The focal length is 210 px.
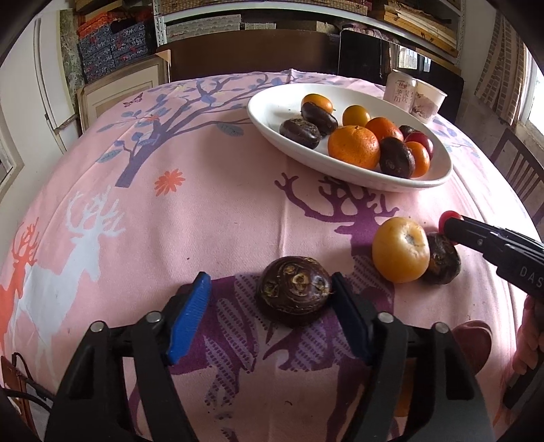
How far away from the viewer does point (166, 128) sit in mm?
249

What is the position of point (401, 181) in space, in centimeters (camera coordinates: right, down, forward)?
(9.7, -3.1, 12.9)

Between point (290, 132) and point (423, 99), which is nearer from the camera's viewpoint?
point (290, 132)

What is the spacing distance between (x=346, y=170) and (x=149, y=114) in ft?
1.15

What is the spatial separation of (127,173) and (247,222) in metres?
0.16

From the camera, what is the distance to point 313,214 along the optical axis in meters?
0.15

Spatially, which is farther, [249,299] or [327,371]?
[249,299]

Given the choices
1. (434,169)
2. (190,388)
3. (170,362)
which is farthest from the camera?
(434,169)

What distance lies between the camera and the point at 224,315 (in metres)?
0.11

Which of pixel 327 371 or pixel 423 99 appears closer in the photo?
pixel 327 371

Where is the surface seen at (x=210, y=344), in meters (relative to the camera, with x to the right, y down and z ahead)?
(-0.032, 0.067, 0.099)

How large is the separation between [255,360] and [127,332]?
6.7 cm

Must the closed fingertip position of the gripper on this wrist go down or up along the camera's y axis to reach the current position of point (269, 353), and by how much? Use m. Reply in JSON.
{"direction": "down", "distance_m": 0.035}

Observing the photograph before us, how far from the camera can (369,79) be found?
816 millimetres

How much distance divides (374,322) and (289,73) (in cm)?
53.1

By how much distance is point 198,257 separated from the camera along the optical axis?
133mm

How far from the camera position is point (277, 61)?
82.2 centimetres

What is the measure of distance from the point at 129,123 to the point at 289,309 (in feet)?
1.25

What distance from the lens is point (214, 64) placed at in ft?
2.64

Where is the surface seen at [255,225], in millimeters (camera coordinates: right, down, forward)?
(-9, 1, 148)

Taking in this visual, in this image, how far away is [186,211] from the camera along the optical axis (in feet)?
0.51

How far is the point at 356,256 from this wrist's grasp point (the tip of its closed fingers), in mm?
61

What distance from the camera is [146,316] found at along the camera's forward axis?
7.1 centimetres

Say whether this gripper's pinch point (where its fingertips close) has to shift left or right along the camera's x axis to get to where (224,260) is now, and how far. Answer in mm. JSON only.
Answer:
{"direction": "left", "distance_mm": 28}

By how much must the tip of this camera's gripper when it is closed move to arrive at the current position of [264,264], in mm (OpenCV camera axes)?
(-3, -9, 0)

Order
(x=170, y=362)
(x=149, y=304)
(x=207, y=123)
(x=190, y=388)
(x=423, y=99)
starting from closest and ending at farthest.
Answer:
(x=170, y=362)
(x=190, y=388)
(x=149, y=304)
(x=207, y=123)
(x=423, y=99)

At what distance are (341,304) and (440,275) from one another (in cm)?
8.2
